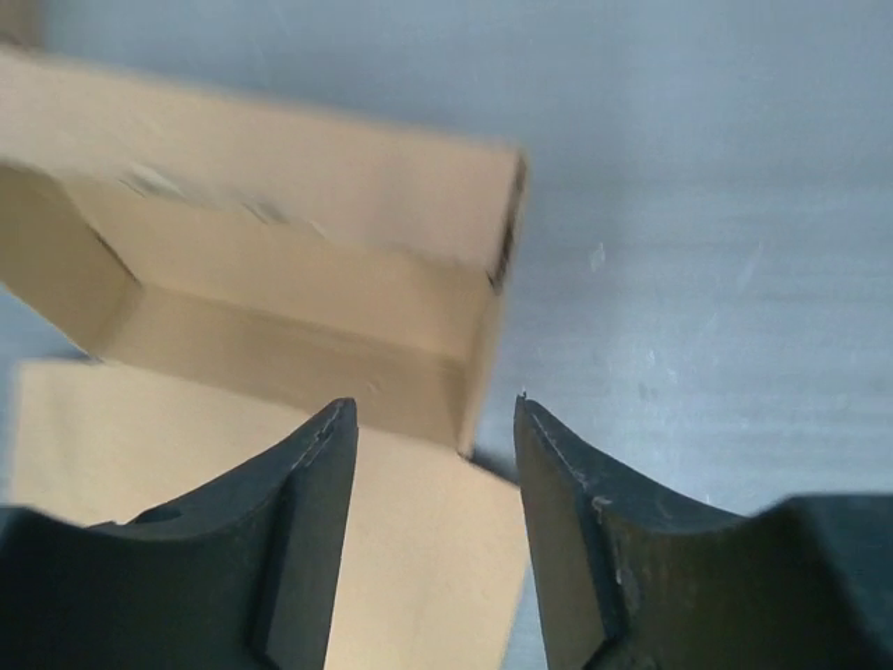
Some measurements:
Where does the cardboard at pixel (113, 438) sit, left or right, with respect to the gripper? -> left
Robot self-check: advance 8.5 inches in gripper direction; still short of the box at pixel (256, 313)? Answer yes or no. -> no
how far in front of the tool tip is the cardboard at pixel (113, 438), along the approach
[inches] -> approximately 4.5 inches
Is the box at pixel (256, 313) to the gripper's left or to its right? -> left
